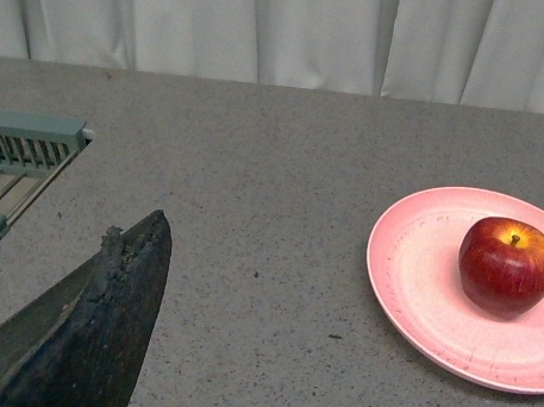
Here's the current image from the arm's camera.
Question: How much should the claw move across and up or down to aim at the apple (mm)? Use signs: + is left and down.
Answer: [-140, 205]

Question: how about the plate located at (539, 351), up or down from the gripper's centerline in the gripper cam?
Answer: down

Question: Tell me the sideways distance I'd have to cover to line up with the plate. Give it in mm. Positive means left.
Answer: -172

Question: fingertips to the plate, forward component along the approach axis only (mm)?
Answer: 172

Question: remaining fingertip advance to the apple (mm)?
Answer: 209

